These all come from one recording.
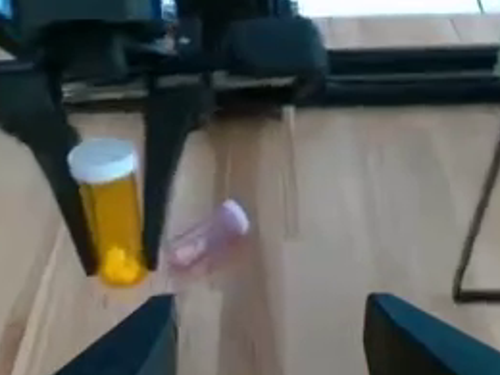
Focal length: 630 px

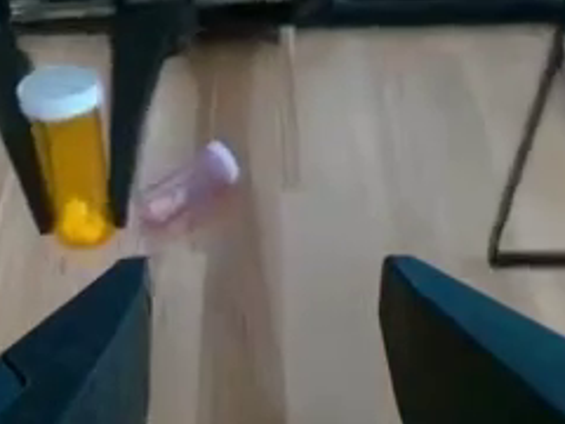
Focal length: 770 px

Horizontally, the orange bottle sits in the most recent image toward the left.
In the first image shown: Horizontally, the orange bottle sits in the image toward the left.
